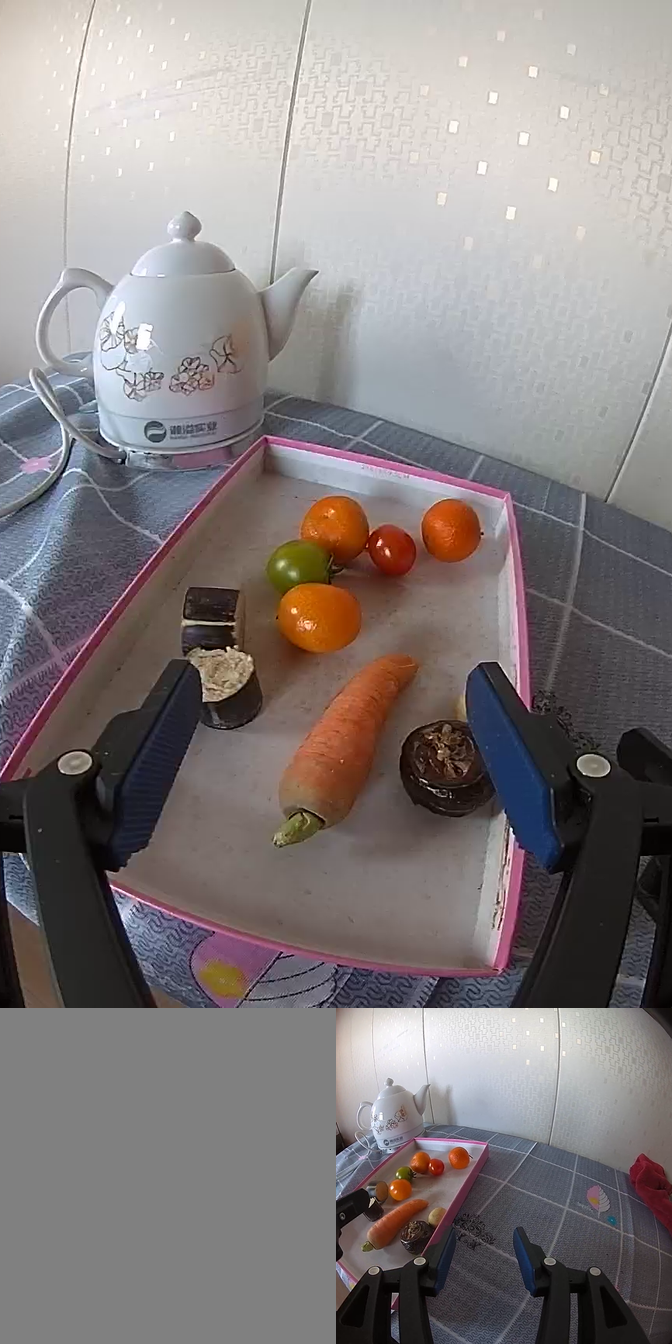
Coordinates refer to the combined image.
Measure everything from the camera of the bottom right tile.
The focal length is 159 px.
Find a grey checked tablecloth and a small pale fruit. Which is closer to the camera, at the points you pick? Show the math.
Grey checked tablecloth: at (552, 1214), depth: about 20.4 cm
Small pale fruit: at (437, 1214), depth: about 18.1 cm
Depths: 18.1 < 20.4
Closer to the camera: small pale fruit
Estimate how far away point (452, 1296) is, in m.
0.131
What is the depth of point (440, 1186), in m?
0.253
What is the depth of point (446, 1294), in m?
0.132
